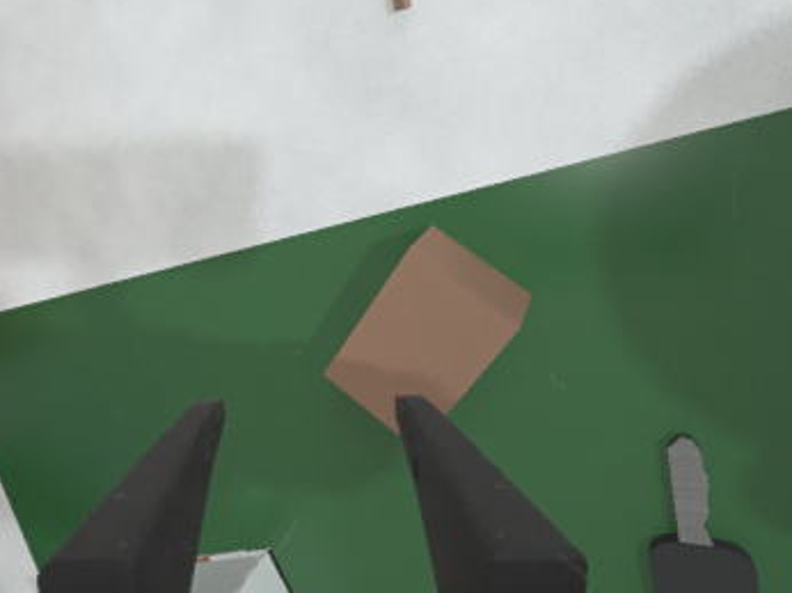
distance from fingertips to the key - 10.4 cm.
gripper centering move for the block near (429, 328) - 2.9 cm to the right and 1.2 cm up.
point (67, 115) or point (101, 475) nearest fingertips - Point (67, 115).
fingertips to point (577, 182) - 8.2 cm.
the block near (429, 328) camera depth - 15.1 cm.
